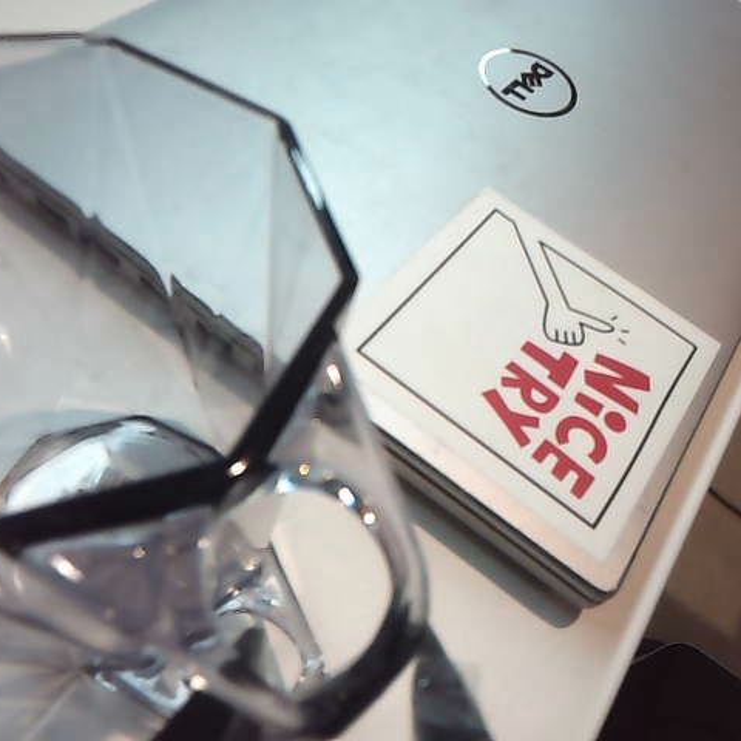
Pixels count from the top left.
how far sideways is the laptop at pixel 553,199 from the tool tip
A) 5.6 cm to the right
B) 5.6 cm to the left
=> A
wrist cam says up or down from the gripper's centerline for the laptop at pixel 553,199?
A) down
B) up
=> B
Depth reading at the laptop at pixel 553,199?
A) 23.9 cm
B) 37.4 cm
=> A
